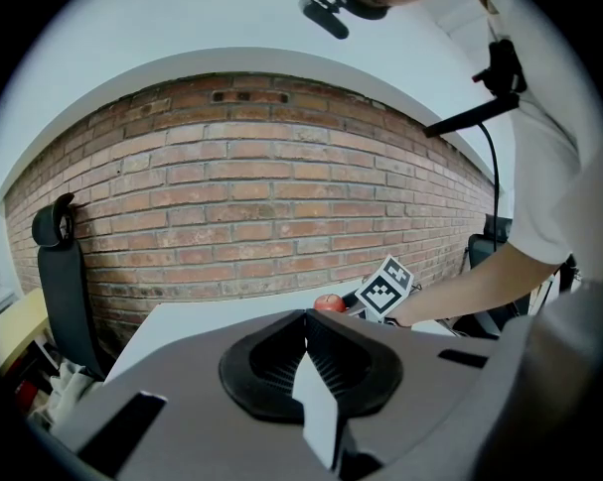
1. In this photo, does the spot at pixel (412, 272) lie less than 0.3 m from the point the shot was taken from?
no
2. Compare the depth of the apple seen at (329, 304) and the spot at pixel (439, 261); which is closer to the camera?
the apple seen at (329, 304)
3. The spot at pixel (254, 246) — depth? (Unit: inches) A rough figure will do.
approx. 17 in
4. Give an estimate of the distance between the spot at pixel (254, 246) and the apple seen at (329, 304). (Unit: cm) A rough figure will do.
approx. 26 cm
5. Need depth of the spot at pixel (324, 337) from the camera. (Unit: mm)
approx. 81 mm
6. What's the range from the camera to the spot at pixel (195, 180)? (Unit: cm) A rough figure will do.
approx. 35 cm
